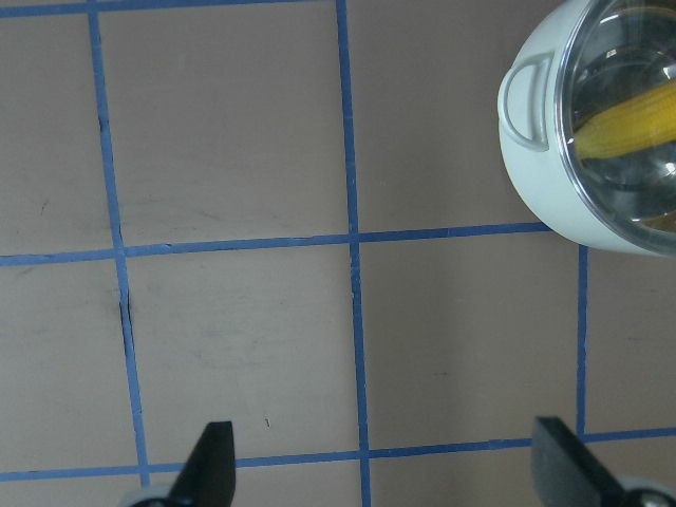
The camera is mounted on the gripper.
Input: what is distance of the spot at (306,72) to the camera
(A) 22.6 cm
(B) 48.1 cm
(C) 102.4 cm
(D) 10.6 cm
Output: B
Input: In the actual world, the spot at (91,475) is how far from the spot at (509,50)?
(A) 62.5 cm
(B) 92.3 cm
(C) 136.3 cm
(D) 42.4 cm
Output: A
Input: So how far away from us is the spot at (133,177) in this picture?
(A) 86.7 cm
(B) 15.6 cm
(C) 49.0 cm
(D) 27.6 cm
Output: C
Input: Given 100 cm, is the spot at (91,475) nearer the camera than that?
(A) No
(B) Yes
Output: B
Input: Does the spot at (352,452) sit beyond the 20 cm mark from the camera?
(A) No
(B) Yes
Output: B
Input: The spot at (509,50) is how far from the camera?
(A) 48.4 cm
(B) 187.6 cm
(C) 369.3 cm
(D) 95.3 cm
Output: A
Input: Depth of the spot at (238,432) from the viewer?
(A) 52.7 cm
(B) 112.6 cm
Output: A
